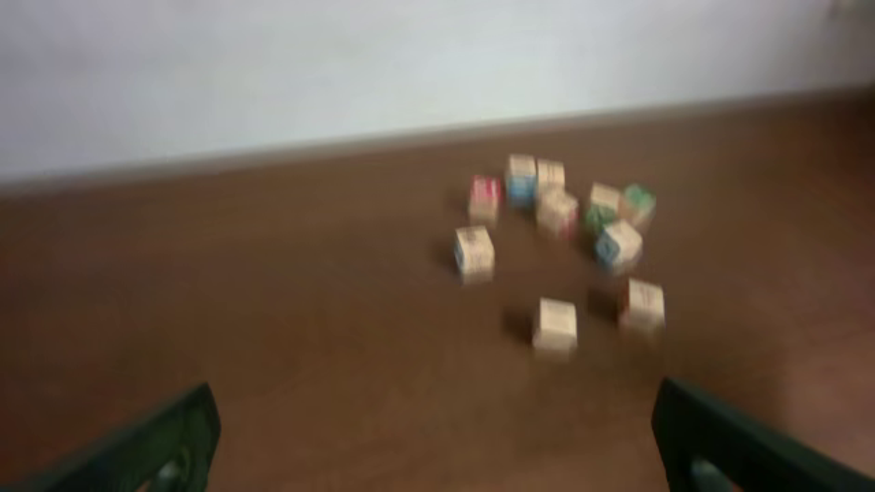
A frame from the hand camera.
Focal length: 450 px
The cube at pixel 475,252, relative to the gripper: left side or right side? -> right
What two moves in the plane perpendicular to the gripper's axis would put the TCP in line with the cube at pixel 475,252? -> 3.4 centimetres right, 11.6 centimetres down
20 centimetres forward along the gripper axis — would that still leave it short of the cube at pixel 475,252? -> yes
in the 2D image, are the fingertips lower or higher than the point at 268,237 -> lower
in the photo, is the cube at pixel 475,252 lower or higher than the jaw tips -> higher
